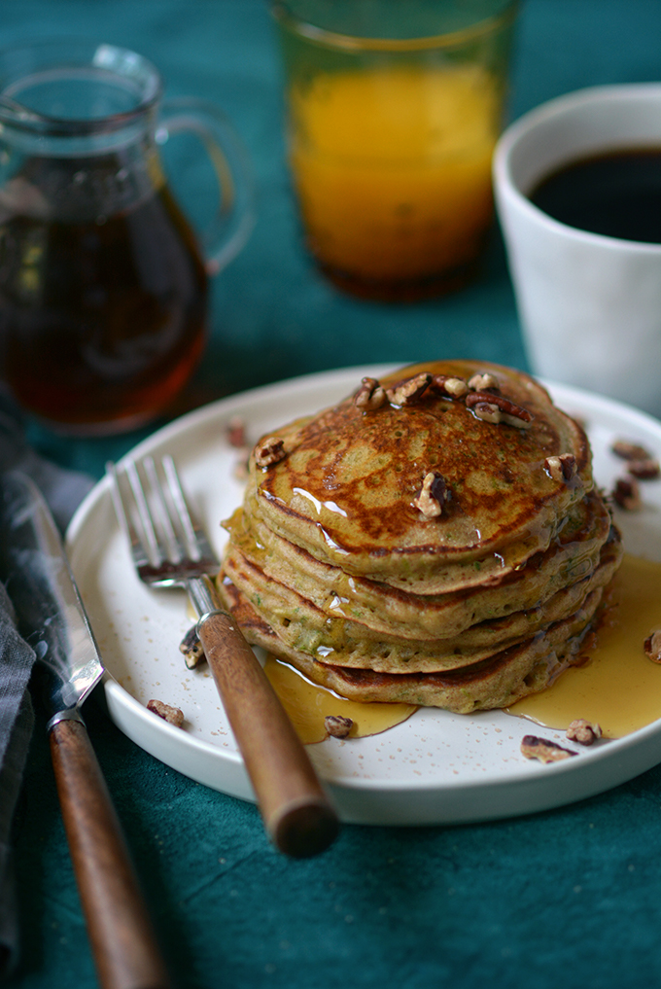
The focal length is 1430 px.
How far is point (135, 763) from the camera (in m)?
0.416
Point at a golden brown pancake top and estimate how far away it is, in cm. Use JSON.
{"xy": [394, 462], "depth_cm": 41.2}
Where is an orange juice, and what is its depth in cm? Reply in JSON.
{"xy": [395, 168], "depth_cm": 59.0}
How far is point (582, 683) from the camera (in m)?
0.416
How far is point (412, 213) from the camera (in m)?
0.605
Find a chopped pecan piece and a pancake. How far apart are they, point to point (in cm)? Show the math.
Chopped pecan piece: pixel (500, 406), depth ≈ 42.2 cm
Pancake: pixel (423, 539), depth ≈ 39.6 cm
Difference across the image ≈ 4.6 cm
Depth difference = 42.2 - 39.6 = 2.6 cm
Total distance = √(difference across the image² + depth difference²) = √(4.6² + 2.6²) = 5.3 cm
